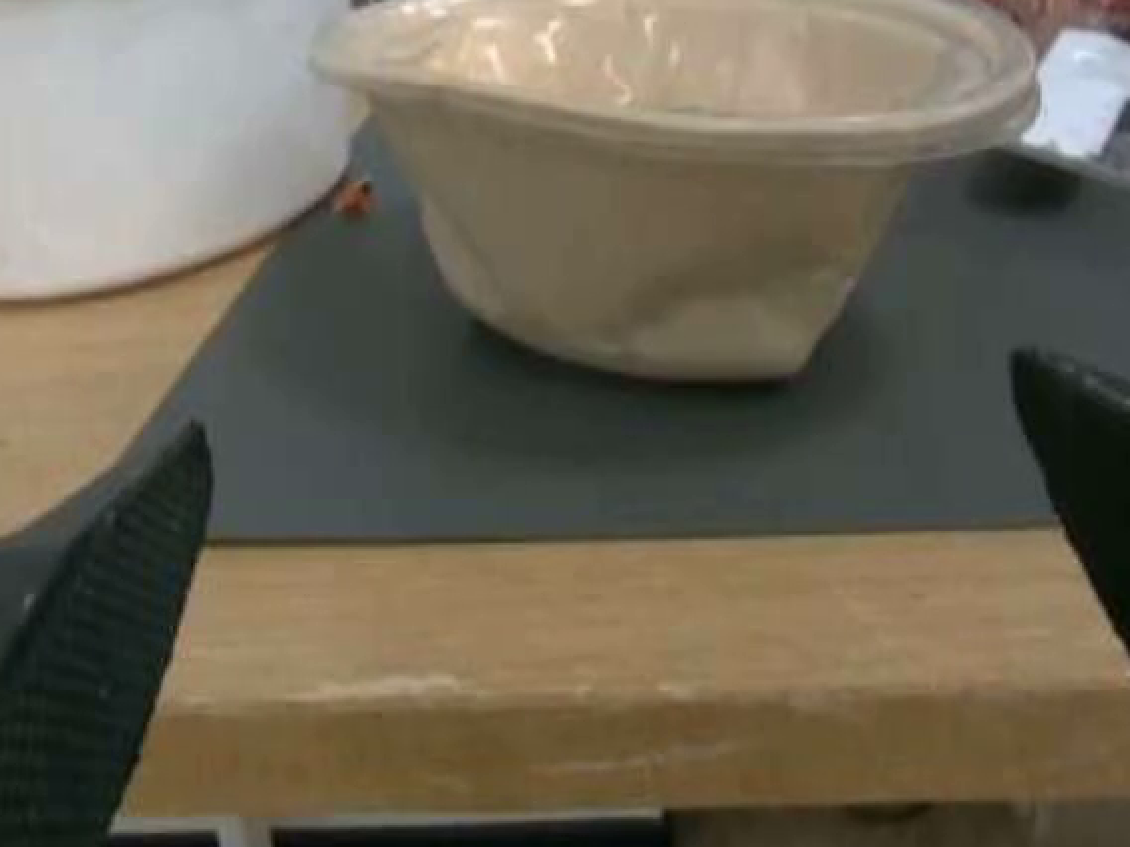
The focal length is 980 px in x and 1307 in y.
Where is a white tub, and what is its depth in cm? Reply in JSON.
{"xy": [84, 102], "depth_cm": 32.6}
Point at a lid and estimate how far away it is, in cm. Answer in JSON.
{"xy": [794, 58], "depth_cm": 30.6}
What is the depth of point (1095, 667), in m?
0.18
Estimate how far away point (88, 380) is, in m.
0.31
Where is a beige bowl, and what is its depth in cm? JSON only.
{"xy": [661, 158], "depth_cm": 20.7}
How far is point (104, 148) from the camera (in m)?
0.34
